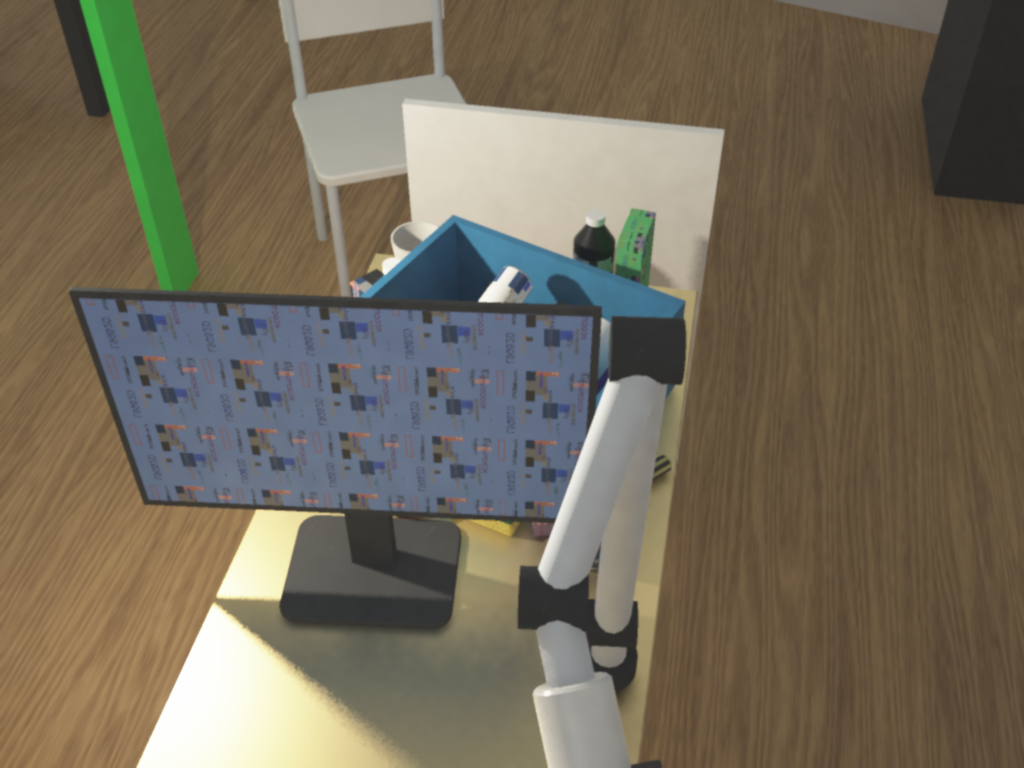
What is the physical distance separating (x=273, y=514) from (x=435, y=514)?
0.941 ft

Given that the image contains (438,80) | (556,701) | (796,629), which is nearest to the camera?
(556,701)

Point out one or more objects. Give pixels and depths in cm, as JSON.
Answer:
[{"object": "monitor", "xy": [350, 426], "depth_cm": 128.3}]

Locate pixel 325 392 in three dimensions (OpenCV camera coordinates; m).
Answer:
(-0.206, 0.009, 1.248)

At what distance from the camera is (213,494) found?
1381 millimetres

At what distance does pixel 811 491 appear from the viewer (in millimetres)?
2615

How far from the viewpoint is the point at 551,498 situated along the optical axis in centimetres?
134.7

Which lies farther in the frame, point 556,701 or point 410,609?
point 410,609

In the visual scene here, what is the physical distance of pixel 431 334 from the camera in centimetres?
117.9

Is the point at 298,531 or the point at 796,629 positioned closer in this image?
the point at 298,531

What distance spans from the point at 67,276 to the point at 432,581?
2.173 meters

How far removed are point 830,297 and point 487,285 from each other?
1613mm

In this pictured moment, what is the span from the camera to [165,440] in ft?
4.327

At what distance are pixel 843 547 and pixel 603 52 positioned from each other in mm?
2314

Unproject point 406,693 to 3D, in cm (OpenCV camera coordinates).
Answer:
(-12.6, 36.9, 134.8)

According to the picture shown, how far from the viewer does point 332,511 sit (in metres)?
1.391

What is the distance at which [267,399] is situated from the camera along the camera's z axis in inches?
49.64

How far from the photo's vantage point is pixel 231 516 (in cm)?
257.0
